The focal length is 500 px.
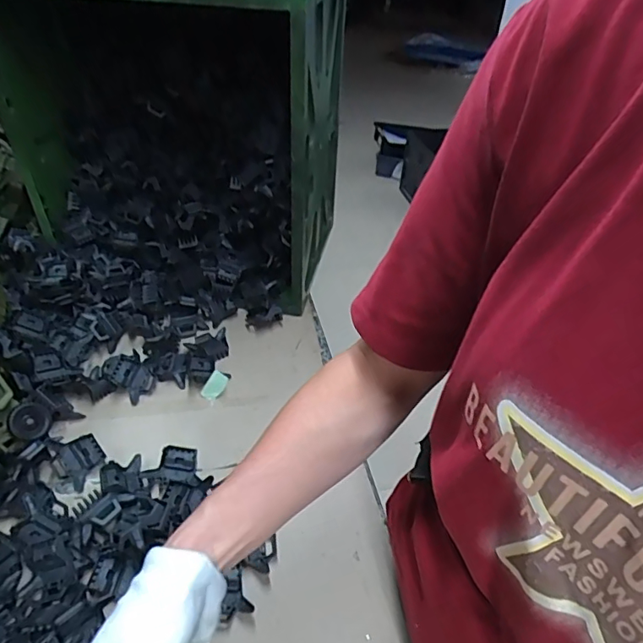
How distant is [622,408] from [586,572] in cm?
7.5

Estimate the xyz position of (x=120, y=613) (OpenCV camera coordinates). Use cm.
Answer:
(-12.2, 17.8, 28.7)

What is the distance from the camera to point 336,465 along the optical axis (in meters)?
0.37

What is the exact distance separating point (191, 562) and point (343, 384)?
6.36 inches

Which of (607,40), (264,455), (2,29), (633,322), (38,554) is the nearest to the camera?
(633,322)

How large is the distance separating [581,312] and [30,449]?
1.872ft

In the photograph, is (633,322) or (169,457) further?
(169,457)

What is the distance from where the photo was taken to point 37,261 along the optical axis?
77.9cm

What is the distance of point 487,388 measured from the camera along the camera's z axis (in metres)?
0.22

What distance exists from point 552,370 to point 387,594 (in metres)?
0.39

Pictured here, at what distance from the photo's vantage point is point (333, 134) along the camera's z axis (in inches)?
36.80

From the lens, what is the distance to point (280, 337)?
79.6 cm

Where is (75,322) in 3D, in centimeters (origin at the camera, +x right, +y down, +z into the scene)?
(-36.1, 0.5, 74.5)

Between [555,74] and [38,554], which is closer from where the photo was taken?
[555,74]

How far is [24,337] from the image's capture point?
698 millimetres

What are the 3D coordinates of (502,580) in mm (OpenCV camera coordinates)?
(95, 136, 250)

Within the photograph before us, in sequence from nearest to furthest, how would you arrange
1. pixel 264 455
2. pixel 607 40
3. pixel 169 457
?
pixel 607 40, pixel 264 455, pixel 169 457

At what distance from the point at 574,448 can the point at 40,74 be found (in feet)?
3.05

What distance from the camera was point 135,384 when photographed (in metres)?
0.68

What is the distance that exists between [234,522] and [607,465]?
0.24 metres

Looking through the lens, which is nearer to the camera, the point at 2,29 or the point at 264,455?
the point at 264,455

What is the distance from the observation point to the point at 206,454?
1.936ft

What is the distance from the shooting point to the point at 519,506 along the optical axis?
21.0cm
